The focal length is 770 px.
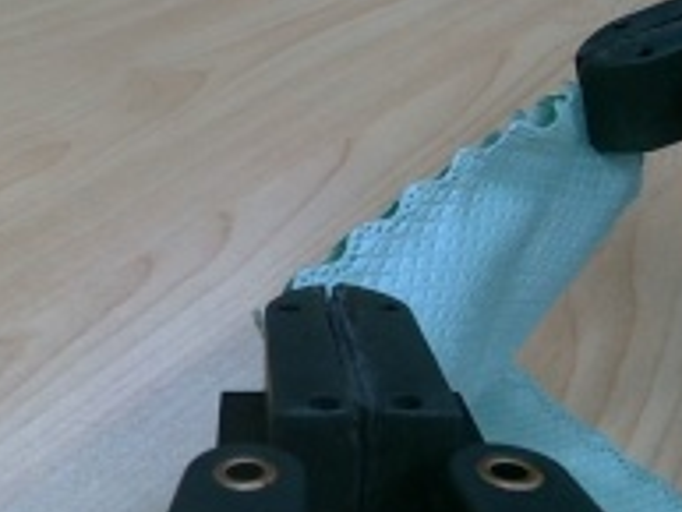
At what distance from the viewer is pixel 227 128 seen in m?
0.29

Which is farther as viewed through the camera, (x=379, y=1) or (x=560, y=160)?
(x=379, y=1)

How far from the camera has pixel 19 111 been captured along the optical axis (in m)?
0.27

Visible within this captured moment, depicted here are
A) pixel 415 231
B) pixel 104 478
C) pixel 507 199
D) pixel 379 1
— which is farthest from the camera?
pixel 379 1

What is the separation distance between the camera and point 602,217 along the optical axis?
18.0 cm

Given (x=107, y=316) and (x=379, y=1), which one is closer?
(x=107, y=316)

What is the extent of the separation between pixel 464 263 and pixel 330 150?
0.16 meters

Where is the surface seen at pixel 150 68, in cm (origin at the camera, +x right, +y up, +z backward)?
(-7.5, 7.3, -29.9)

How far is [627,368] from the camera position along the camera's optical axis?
25.5 centimetres

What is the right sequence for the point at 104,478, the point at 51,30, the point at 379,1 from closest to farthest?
the point at 104,478 → the point at 51,30 → the point at 379,1

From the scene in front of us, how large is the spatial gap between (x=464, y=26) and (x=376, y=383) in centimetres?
31.9

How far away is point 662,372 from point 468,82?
0.493ft

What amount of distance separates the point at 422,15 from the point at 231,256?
0.18 m

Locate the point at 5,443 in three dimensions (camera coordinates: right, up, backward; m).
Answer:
(-0.085, -0.048, -0.184)

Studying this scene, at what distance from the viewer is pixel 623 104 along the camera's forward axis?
16.5 centimetres

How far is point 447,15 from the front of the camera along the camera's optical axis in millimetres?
378

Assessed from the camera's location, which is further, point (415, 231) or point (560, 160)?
point (560, 160)

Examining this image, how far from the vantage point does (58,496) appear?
179mm

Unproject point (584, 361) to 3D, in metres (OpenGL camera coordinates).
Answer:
(0.076, -0.034, -0.252)

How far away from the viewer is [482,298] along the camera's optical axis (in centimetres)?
14.7

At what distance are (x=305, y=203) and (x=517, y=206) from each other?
0.12 metres

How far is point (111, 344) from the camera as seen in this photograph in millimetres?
212
